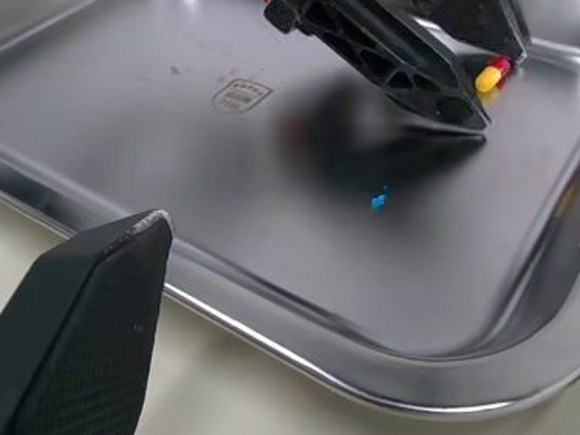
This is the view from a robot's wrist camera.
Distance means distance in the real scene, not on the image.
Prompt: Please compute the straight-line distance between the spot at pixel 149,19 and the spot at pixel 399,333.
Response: Roughly 0.219 m in a straight line.

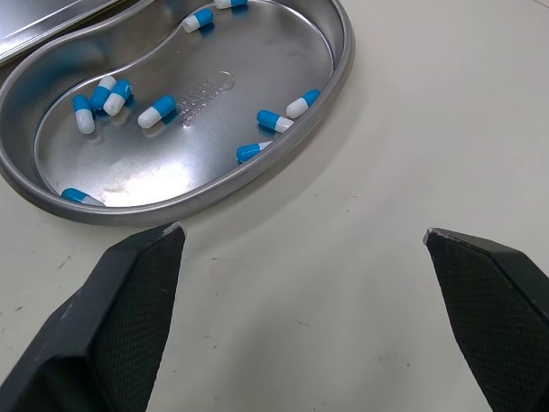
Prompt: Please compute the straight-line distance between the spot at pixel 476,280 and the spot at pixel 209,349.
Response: Roughly 0.093 m in a straight line.

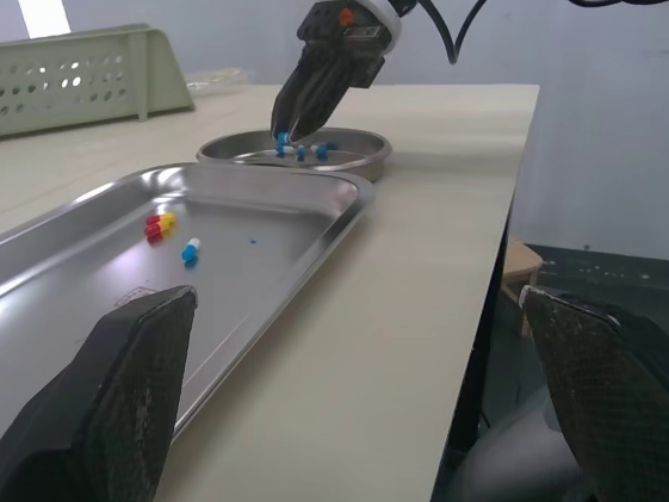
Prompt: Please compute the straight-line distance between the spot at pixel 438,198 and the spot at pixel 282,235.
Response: Roughly 0.122 m in a straight line.

